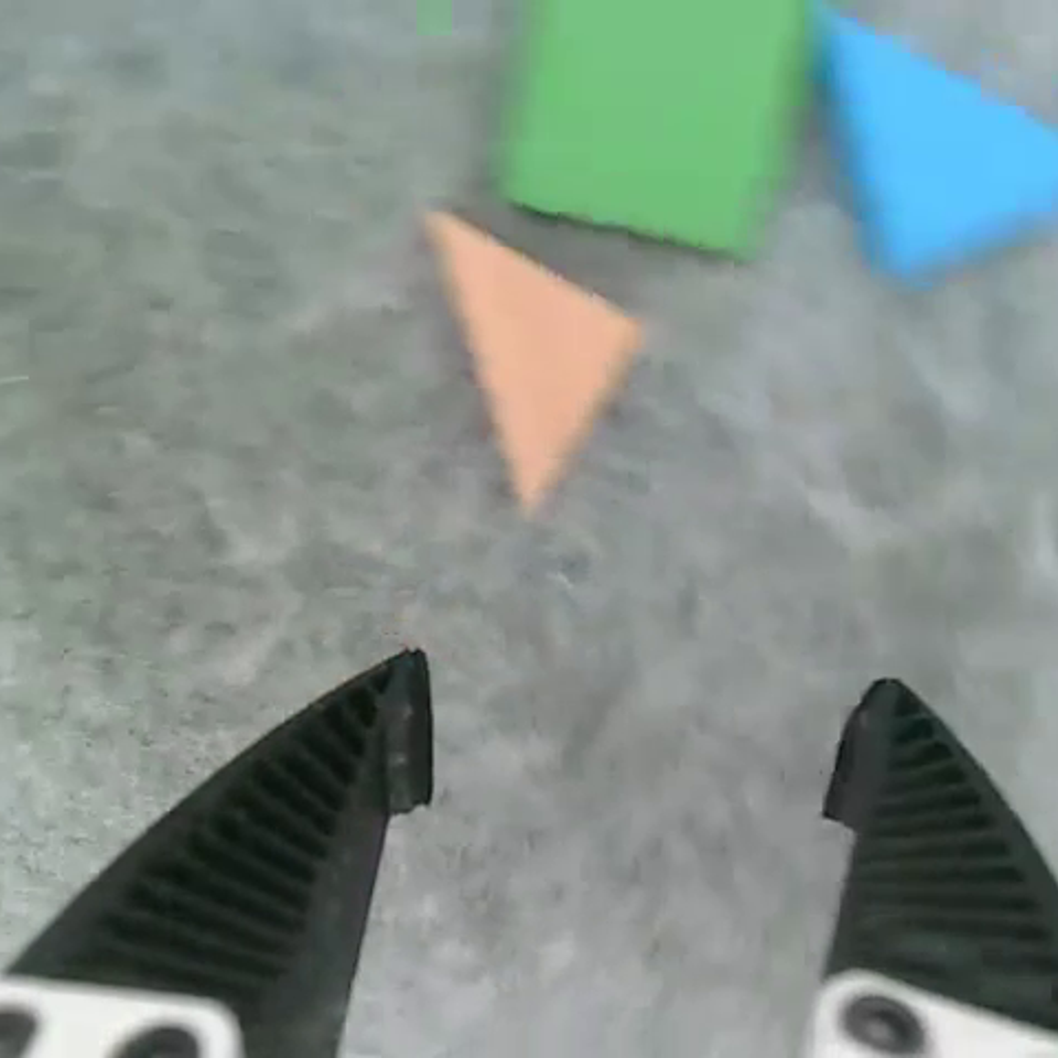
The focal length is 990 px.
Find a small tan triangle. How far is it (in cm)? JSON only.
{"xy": [538, 351], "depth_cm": 14.9}
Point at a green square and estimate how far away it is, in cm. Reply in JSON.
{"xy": [657, 111], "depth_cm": 13.3}
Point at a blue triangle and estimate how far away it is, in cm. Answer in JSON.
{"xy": [940, 150], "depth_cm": 13.5}
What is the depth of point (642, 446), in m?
0.161
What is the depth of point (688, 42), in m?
0.129
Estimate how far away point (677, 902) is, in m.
0.208
